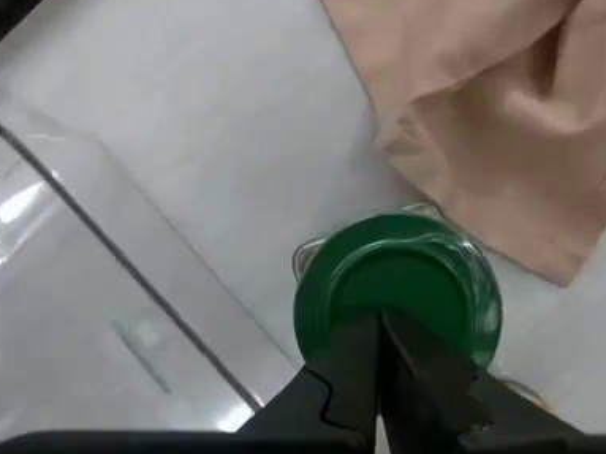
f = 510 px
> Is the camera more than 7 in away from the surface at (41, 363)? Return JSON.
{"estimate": true}
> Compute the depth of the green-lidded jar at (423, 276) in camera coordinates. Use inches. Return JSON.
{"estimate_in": 4.1}
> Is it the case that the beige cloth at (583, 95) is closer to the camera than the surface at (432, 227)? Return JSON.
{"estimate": false}
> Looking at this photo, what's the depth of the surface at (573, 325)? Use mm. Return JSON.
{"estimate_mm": 201}
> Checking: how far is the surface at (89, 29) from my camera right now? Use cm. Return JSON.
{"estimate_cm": 21.6}
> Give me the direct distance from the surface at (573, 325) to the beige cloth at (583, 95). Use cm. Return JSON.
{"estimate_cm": 9.3}
